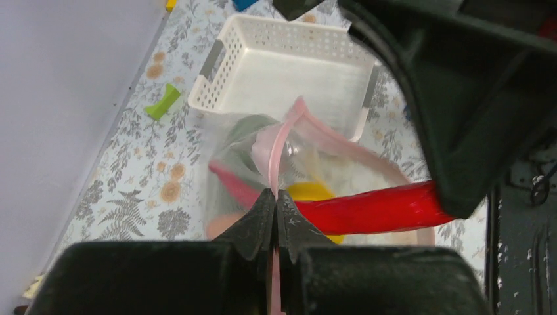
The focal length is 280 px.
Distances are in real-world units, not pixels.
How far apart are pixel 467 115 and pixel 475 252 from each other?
0.38 meters

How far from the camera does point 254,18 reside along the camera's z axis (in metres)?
0.53

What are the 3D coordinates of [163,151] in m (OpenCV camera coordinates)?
(-0.231, -0.018, 0.558)

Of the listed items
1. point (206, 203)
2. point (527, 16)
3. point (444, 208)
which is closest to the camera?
point (527, 16)

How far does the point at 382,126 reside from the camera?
50.0 centimetres

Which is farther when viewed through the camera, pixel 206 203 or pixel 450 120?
pixel 206 203

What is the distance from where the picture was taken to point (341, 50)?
20.75 inches

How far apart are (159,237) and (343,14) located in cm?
48.4

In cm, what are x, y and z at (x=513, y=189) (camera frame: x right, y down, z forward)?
(35.7, 4.5, 42.7)

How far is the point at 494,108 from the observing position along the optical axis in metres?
0.12

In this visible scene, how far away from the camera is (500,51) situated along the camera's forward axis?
0.11 m

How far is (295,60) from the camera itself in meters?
0.58

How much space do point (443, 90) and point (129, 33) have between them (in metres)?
0.69

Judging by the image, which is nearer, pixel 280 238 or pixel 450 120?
pixel 280 238

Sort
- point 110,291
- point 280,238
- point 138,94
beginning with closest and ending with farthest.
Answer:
1. point 110,291
2. point 280,238
3. point 138,94

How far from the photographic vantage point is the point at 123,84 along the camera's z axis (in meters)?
0.63

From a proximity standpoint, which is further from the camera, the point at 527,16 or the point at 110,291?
the point at 527,16

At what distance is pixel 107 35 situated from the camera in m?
0.57

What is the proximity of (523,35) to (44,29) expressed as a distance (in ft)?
2.02

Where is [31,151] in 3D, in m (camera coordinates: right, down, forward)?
(-0.420, -0.014, 0.473)

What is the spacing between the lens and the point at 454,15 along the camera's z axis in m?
0.11

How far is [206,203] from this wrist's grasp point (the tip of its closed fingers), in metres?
0.38

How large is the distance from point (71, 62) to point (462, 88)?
61.8 cm

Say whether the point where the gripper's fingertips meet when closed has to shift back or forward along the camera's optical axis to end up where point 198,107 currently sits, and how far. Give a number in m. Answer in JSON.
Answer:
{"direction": "forward", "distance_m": 0.328}

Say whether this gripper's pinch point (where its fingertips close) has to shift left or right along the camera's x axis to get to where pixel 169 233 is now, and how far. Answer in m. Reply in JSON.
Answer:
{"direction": "left", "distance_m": 0.194}

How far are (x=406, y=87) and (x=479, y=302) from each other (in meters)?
0.12

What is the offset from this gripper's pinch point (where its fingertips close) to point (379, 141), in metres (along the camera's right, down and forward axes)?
(0.176, -0.052, 0.343)
